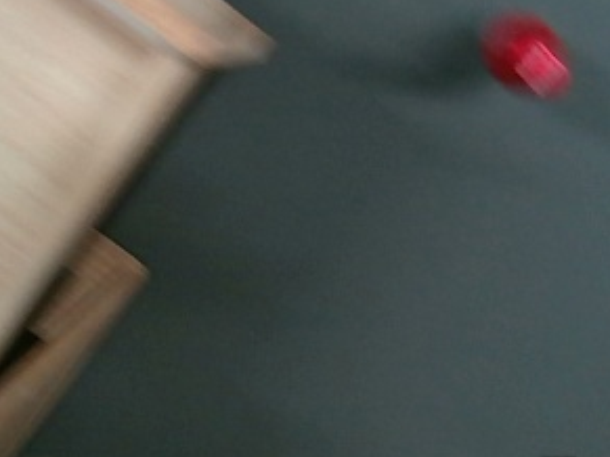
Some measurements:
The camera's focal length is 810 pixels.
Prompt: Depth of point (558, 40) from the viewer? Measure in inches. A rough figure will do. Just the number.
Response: 24

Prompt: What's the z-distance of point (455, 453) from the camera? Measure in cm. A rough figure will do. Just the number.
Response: 71

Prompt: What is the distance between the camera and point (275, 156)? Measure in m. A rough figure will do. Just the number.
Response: 0.67

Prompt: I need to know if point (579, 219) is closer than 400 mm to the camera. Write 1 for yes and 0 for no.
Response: 0

